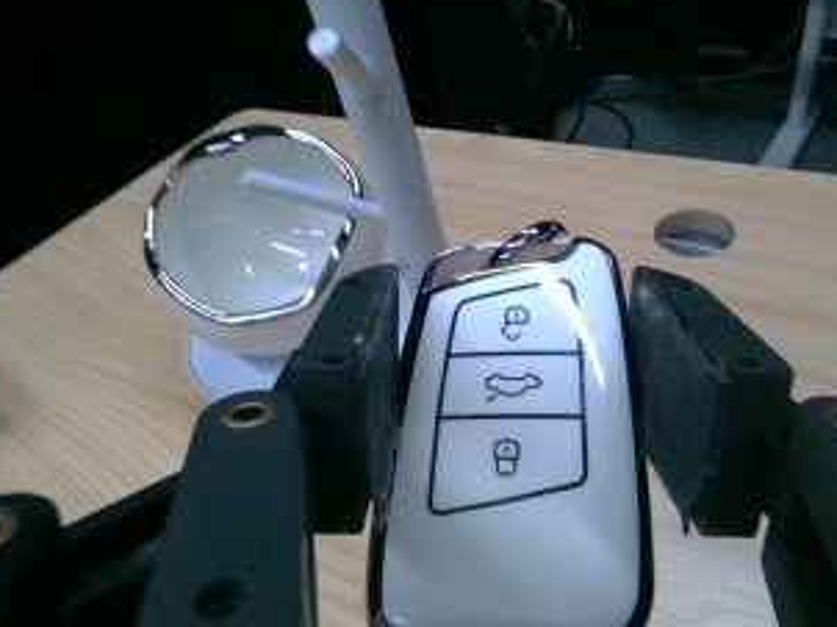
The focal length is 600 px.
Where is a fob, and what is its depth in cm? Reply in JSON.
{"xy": [511, 545], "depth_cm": 8.1}
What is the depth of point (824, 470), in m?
0.061
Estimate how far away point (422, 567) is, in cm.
8.1
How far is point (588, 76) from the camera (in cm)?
197.6
